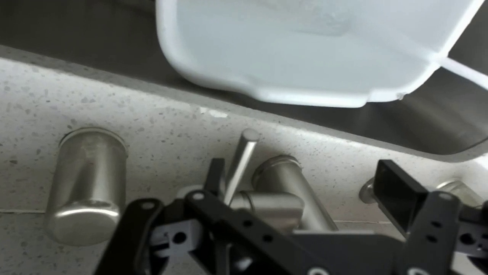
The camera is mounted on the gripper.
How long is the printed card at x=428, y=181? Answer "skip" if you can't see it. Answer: skip
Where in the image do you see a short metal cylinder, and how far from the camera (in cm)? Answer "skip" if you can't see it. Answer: x=87, y=183, 16.6 centimetres
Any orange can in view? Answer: no
